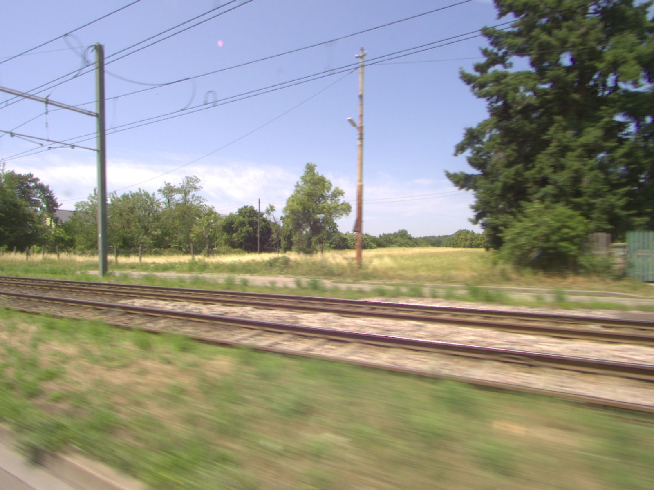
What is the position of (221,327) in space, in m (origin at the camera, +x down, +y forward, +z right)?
(1.54, 7.68, -2.05)

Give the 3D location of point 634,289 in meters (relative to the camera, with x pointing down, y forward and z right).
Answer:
(1.48, 14.14, 10.59)

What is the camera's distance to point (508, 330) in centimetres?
714

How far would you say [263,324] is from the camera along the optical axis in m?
7.50

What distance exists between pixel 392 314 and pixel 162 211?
69.6 m

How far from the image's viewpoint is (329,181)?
145 feet

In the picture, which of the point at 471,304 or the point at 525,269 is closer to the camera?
the point at 471,304

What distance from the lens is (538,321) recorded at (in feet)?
27.0

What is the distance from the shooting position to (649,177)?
19.5 m

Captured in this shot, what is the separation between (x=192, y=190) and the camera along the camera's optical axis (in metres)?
69.1

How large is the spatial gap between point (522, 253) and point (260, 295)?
35.5 ft

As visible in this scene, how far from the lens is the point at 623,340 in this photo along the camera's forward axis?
6367mm

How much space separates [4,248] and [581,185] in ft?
172

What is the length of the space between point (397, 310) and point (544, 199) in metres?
12.7

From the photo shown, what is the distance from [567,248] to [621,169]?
662 centimetres

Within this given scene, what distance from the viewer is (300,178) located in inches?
1767

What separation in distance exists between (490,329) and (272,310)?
4346 millimetres

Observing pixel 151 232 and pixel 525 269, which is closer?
pixel 525 269

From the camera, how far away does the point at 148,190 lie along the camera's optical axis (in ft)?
244

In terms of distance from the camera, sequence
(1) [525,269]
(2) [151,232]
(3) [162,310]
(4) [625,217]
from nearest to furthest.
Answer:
(3) [162,310]
(1) [525,269]
(4) [625,217]
(2) [151,232]

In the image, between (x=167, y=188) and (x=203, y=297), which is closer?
(x=203, y=297)

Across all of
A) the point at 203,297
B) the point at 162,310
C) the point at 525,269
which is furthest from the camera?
the point at 525,269

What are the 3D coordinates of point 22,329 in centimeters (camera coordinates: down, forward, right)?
(117, 563, -439)
